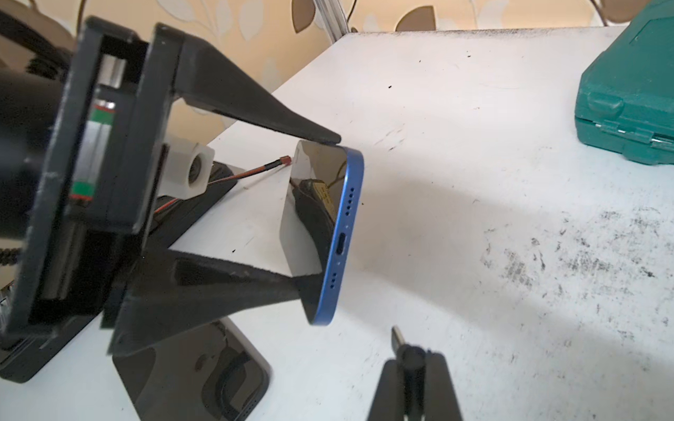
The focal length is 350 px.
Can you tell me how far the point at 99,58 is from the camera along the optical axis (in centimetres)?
14.1

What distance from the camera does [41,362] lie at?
38.5 centimetres

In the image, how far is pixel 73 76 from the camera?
138mm

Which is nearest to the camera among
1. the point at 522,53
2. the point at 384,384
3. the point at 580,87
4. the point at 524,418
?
the point at 384,384

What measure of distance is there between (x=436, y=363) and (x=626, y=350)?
0.546 ft

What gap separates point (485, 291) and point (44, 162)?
234mm

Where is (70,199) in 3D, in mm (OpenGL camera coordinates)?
(-89, 5, -142)

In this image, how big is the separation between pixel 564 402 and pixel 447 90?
1.138 ft

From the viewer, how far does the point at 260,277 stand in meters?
0.195

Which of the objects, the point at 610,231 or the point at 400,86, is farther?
the point at 400,86

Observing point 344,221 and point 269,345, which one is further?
point 269,345

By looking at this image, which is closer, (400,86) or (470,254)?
(470,254)

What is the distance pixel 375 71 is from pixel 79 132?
0.469m

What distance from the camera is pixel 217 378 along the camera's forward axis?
0.936 ft

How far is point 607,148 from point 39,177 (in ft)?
1.150

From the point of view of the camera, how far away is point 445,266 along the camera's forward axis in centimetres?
26.5

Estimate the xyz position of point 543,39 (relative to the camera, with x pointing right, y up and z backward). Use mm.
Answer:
(279, 217, -420)

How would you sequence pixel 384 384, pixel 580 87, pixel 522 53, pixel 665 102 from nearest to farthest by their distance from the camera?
pixel 384 384 → pixel 665 102 → pixel 580 87 → pixel 522 53

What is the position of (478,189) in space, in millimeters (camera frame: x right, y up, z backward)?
(127, 18, -299)

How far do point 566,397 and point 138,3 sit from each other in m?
0.646

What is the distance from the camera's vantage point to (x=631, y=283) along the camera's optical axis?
0.196 m

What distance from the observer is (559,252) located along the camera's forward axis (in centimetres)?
23.0

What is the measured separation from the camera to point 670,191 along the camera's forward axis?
21.9 cm
